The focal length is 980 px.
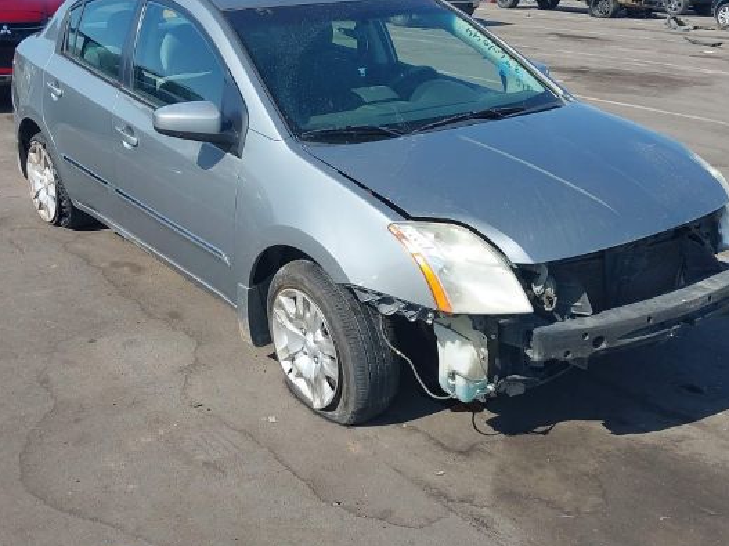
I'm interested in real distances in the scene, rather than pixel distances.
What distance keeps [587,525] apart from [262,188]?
1894 millimetres

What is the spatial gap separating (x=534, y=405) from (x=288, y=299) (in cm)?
121

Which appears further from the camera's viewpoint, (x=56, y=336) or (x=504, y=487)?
(x=56, y=336)

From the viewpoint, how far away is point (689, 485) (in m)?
3.83

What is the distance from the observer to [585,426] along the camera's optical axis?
4.26m

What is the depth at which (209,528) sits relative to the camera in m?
3.56

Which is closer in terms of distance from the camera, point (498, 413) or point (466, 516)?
point (466, 516)

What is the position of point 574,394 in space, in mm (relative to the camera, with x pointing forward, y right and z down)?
(4528, 966, 558)

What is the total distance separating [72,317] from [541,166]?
2717mm

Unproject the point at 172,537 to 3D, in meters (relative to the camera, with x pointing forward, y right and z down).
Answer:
(3.51, -0.67, 0.93)

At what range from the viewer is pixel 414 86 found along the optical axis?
485 centimetres

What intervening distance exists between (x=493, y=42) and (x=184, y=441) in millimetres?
2842

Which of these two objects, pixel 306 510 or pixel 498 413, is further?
pixel 498 413

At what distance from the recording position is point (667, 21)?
26.2 metres

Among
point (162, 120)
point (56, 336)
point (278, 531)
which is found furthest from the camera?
point (56, 336)

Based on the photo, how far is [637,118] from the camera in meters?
11.3

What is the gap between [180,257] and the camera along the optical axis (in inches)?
196

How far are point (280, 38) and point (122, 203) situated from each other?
4.69ft

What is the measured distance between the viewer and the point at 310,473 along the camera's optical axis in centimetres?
389

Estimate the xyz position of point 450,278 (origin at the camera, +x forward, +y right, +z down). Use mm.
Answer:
(3619, 316, 20)

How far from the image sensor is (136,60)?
205 inches

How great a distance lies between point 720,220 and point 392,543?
207 centimetres

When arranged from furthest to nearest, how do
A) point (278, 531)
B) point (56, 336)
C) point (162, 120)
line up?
1. point (56, 336)
2. point (162, 120)
3. point (278, 531)
